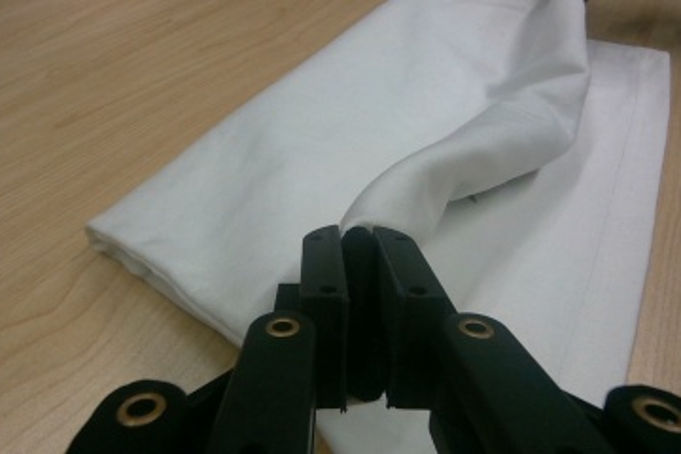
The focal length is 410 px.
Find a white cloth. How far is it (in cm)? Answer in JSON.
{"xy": [430, 108], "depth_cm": 23.6}
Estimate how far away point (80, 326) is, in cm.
15.3
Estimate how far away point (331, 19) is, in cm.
33.9
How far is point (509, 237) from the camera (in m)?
0.187
